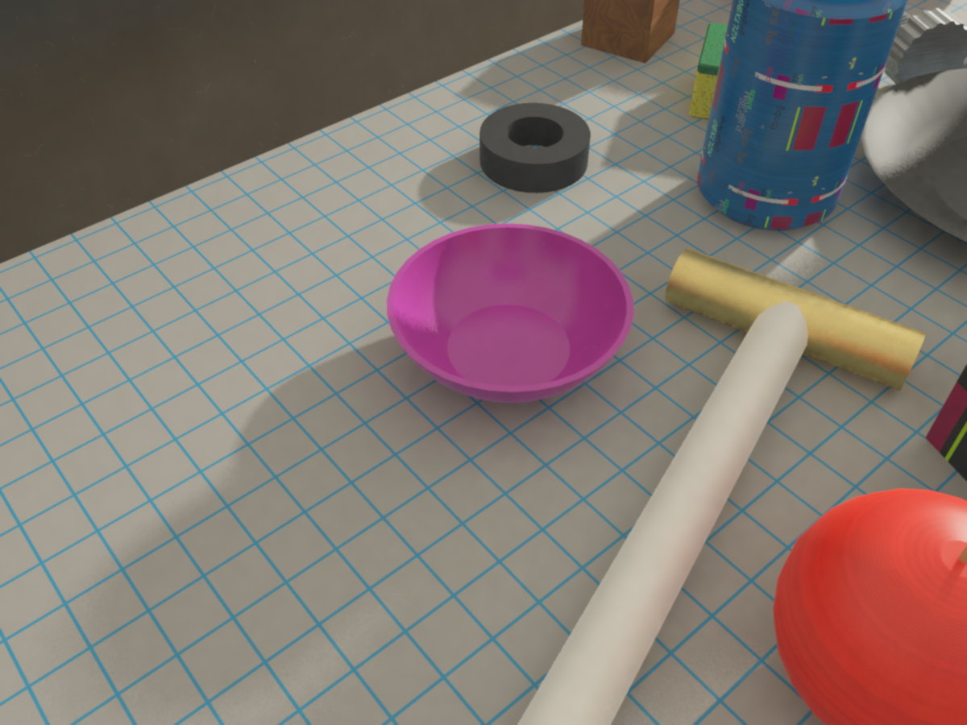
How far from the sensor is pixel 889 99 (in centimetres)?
52.9

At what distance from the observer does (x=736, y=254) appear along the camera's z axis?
466 mm

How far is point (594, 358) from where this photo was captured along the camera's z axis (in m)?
0.393

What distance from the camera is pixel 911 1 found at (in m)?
0.663

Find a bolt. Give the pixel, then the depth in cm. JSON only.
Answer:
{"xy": [927, 45], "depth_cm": 54.8}

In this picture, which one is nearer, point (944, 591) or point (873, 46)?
point (944, 591)

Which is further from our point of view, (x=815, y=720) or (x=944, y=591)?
(x=815, y=720)

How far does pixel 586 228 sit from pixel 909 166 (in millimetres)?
186

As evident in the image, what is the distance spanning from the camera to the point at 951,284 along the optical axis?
0.450 metres

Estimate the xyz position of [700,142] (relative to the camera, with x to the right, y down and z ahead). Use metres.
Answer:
(0.128, -0.130, 0.537)

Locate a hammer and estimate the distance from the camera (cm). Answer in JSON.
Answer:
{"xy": [707, 468], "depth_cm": 34.1}

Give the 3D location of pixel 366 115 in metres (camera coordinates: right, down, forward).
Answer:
(-0.072, -0.151, 0.557)

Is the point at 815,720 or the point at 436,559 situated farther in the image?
the point at 436,559

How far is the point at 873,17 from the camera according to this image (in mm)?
391

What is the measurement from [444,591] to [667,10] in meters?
0.431

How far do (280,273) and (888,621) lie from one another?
0.318 metres

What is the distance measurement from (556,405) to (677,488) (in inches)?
3.05

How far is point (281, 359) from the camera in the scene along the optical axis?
0.415 m

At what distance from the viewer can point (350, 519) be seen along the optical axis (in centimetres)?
35.5
